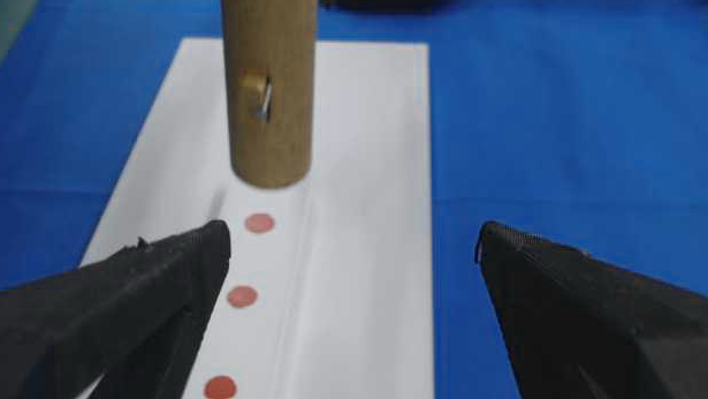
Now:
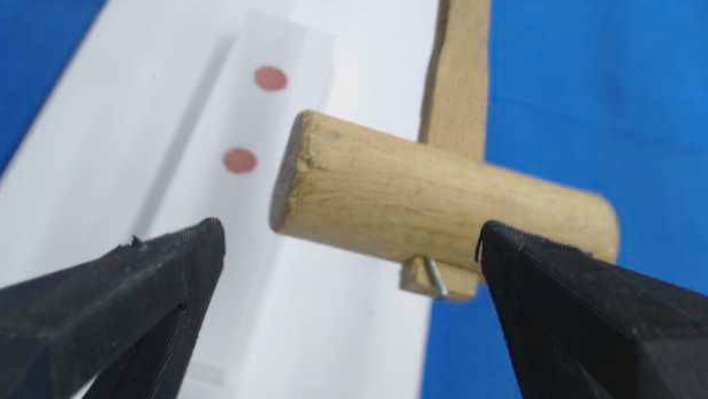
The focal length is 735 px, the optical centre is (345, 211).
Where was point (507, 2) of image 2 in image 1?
[461, 119]
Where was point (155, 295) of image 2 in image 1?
on the gripper
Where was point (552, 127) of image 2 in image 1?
[521, 215]
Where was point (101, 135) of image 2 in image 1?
hidden
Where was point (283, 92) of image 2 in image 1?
[272, 232]
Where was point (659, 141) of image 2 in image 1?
[623, 207]
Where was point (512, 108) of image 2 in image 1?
[482, 206]
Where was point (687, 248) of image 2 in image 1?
hidden
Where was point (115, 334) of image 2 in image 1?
on the gripper
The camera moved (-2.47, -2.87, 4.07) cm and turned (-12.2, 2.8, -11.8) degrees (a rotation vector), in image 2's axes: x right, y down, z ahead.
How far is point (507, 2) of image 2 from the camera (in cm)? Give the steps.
Match in image 1: (461, 119)
Lens distortion: small
With the camera's turn undone = (461, 119) rotated by (12.2, -2.8, 11.8) degrees = (463, -21)
Shift in x = 463 - 507 = -44 px
Pixels from centre = 463 - 345 = 118 px
Depth = (focal length * move right - pixels from centre * move ahead) / shift = (735 * (-2.47) - 118 * 4.07) / (-44) = (-1815.45 - 480.26) / (-44) = -2295.71 / (-44) = 52.2 cm
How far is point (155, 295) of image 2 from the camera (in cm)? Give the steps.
Match in image 1: it moves with the camera, so can't triangulate
Depth ~ 12.6 cm
